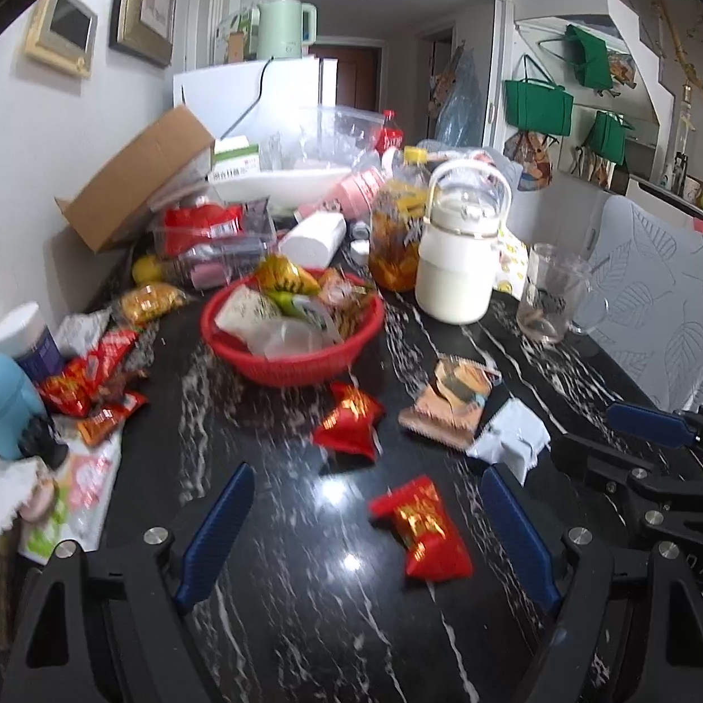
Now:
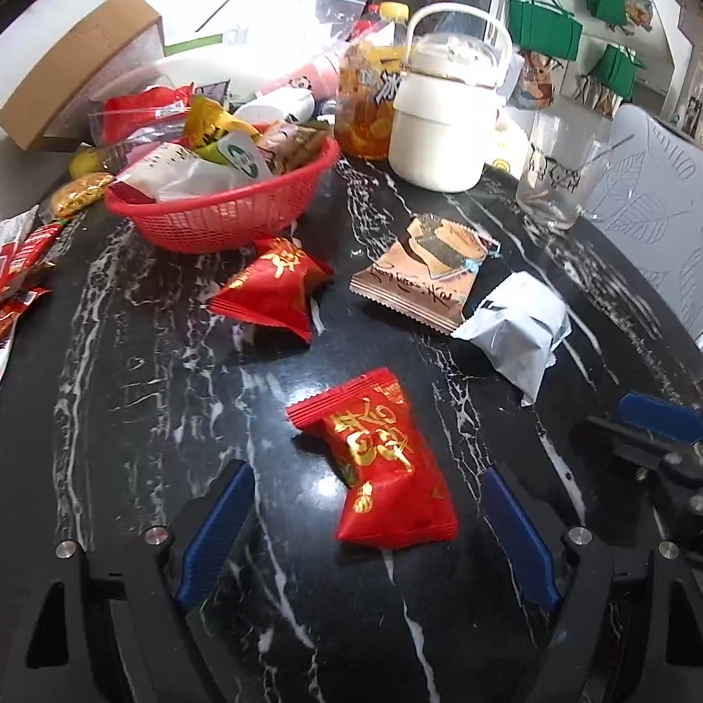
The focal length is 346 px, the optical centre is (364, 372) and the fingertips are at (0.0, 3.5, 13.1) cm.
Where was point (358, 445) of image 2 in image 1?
[414, 523]
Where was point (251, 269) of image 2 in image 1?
[338, 413]
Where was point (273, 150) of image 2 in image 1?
[334, 306]
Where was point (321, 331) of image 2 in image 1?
[381, 452]
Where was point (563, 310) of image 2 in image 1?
[542, 426]
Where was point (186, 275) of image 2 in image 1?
[275, 404]
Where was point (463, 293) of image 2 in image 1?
[474, 423]
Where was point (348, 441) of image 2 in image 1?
[409, 521]
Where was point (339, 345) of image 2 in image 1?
[394, 461]
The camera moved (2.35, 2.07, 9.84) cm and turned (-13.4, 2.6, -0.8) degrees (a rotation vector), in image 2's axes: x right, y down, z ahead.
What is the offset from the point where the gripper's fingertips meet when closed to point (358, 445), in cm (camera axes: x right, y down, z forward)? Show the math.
In image 1: (414, 523)
Lens distortion: too large to triangulate
Estimated depth: about 12.1 cm
Right of the camera = (x - centre x) * depth / focal length = (358 - 364) * 12.1 / 346 = -0.2 cm
Down from the camera = (y - centre y) * depth / focal length = (445 - 372) * 12.1 / 346 = 2.6 cm
Offset = (right, down, depth) - fingertips = (-0.2, 2.6, 12.1) - (0.0, 3.5, 13.1) = (-0.2, -0.9, -1.0) cm
Is that point where the fingertips would close? maybe
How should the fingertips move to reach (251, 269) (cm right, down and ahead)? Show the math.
In image 1: (338, 413)
Lens distortion: too large to triangulate
Estimated depth: about 15.8 cm
Right of the camera: about -5.5 cm
Down from the camera: about -5.1 cm
Offset = (right, down, depth) - fingertips = (-5.5, -5.1, 15.8) - (0.0, 3.5, 13.1) = (-5.5, -8.6, 2.7) cm
Is that point where the fingertips would close? no
